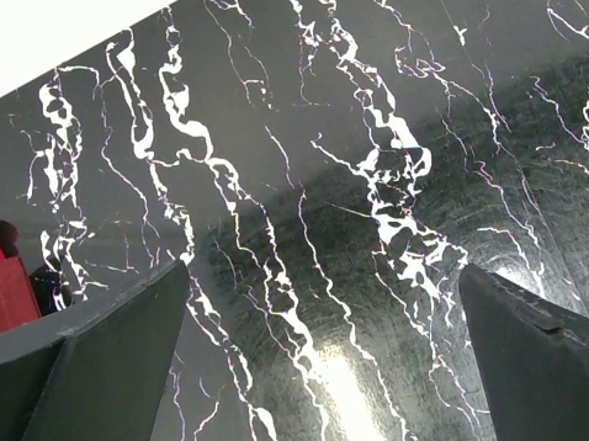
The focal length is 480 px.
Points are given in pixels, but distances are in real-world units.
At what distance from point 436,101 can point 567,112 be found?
91 millimetres

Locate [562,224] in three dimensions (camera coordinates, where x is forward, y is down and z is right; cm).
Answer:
(32.0, 0.3, 18.6)

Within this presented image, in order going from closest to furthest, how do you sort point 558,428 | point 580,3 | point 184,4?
point 558,428 < point 580,3 < point 184,4

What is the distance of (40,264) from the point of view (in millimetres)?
422

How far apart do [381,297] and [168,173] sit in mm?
196

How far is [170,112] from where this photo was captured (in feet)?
1.30

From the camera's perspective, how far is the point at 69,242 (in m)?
0.42

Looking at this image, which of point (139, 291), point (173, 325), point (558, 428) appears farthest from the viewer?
point (173, 325)

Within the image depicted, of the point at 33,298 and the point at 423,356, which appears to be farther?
the point at 33,298

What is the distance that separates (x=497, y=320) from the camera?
0.390 ft

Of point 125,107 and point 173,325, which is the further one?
point 125,107

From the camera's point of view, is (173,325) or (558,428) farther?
(173,325)

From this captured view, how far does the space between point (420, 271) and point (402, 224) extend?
1.43 inches

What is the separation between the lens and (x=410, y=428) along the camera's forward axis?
341 mm

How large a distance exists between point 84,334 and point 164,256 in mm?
309

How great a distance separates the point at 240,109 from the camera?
0.38 metres

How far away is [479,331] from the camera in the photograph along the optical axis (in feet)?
0.43

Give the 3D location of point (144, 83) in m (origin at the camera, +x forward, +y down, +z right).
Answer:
(0.403, -0.113, -0.123)

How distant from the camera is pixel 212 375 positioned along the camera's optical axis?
0.38m

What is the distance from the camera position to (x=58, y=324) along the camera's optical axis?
9.6 centimetres

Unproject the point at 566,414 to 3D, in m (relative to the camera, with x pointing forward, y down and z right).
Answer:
(0.083, 0.035, 0.049)

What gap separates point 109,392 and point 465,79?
319 millimetres

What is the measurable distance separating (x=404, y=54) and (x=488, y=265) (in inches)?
6.55
